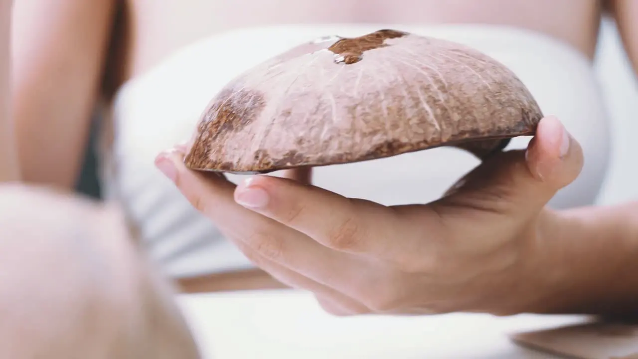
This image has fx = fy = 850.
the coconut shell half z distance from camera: 28.1 centimeters
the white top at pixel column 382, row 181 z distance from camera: 60.6 centimeters
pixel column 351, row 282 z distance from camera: 35.9 centimeters
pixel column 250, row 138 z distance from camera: 29.0 centimeters
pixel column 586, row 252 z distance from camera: 42.0 centimeters
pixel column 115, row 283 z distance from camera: 22.7 centimeters
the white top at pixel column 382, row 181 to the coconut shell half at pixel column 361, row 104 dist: 32.8 centimeters
